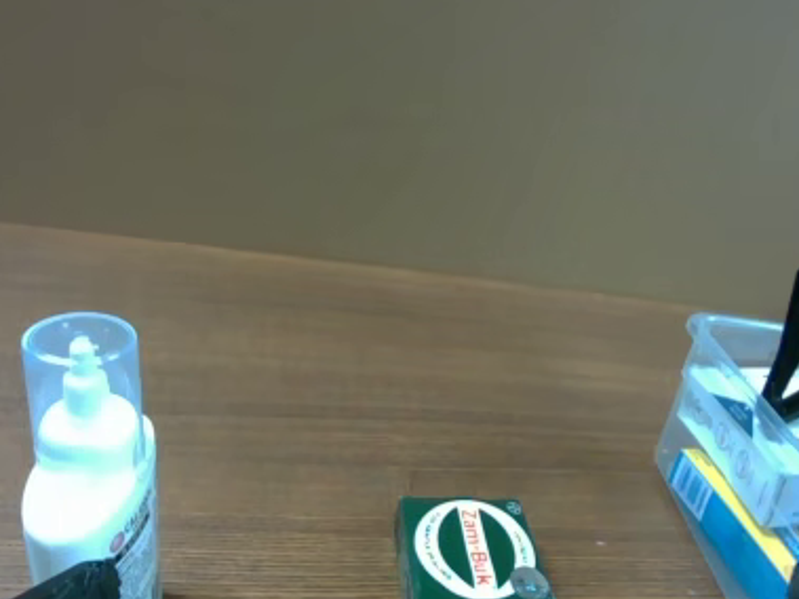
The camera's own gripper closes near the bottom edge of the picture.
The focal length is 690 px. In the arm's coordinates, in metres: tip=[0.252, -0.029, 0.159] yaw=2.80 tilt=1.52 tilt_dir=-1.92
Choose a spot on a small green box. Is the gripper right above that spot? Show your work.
Small green box: pixel (471, 581)
Going straight down, the gripper lands: below the image
Offset right in the image ≈ 0.026 m
Offset up in the image ≈ 0.141 m
Image right, in the arm's axes = (cos(yaw), sin(yaw)) = (cos(2.80), sin(2.80)) = (-0.942, 0.335)
Image up, in the arm's axes = (-sin(yaw), cos(yaw)) = (-0.335, -0.942)
Move = offset right × image right + offset up × image up = 0.026 × (-0.942, 0.335) + 0.141 × (-0.335, -0.942) = (-0.072, -0.124) m
Target = tip + move = (0.252, -0.029) + (-0.072, -0.124) = (0.180, -0.153) m
Length of the move = √((-0.072)² + (-0.124)²) = 0.143 m
Lined up (within 0.02 m)? 0.143 ≥ 0.02, so no
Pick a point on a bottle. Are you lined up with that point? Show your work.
Bottle: pixel (91, 500)
Going straight down, the gripper lands: below the image
Offset right in the image ≈ -0.095 m
Offset up in the image ≈ 0.083 m
Image right, in the arm's axes = (cos(yaw), sin(yaw)) = (cos(2.80), sin(2.80)) = (-0.942, 0.335)
Image up, in the arm's axes = (-sin(yaw), cos(yaw)) = (-0.335, -0.942)
Move = offset right × image right + offset up × image up = -0.095 × (-0.942, 0.335) + 0.083 × (-0.335, -0.942) = (0.062, -0.110) m
Target = tip + move = (0.252, -0.029) + (0.062, -0.110) = (0.314, -0.139) m
Length of the move = √(0.062² + (-0.110)²) = 0.126 m
Lined up (within 0.02 m)? 0.126 ≥ 0.02, so no
